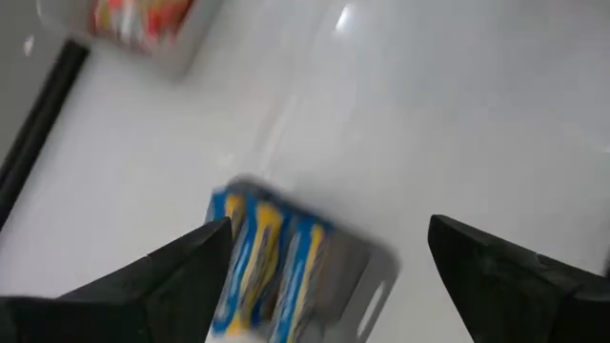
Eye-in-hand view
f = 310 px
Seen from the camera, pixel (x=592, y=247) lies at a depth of 15.2 in.
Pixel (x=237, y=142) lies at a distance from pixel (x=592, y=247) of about 18.4 in.
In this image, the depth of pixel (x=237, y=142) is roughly 15.5 in.
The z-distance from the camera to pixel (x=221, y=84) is 15.6 in.
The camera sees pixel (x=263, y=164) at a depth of 15.5 in.
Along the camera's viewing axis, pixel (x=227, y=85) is 15.6 in out.
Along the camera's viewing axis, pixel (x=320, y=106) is 15.5 in out.
